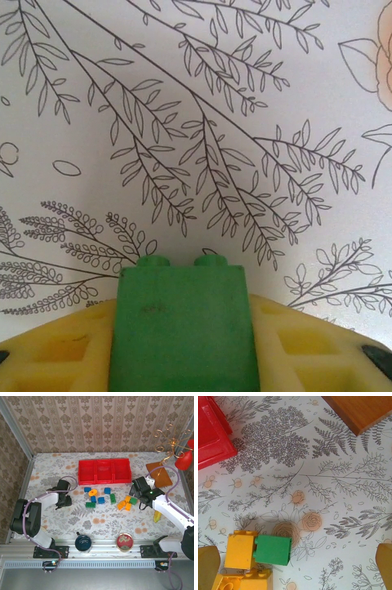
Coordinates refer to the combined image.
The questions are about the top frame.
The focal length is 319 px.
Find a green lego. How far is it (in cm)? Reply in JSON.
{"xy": [183, 326], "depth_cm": 7.1}
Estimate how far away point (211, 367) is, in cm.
6.7
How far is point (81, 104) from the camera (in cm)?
8.6
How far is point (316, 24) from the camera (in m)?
0.082
